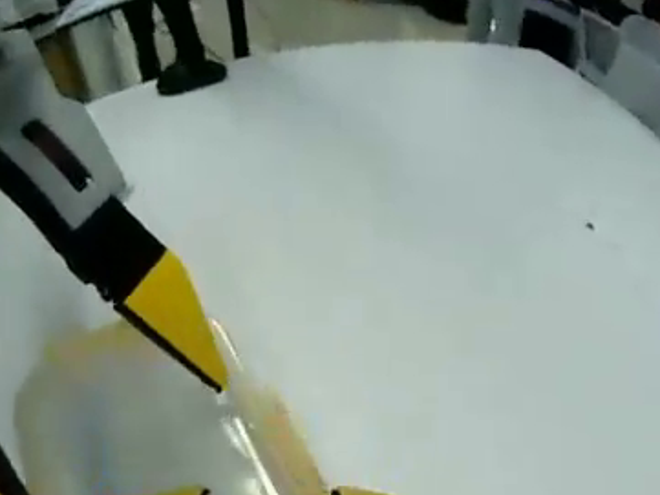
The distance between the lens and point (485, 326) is 25.5 cm.
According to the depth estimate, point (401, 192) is 34.2 cm from the camera.
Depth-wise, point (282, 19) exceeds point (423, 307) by 280.9 cm.
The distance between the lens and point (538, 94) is 58.7 cm.
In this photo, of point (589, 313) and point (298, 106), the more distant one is point (298, 106).
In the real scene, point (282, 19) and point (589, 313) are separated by 356.7 cm, point to point.
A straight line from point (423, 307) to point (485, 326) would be 4.8 cm long.
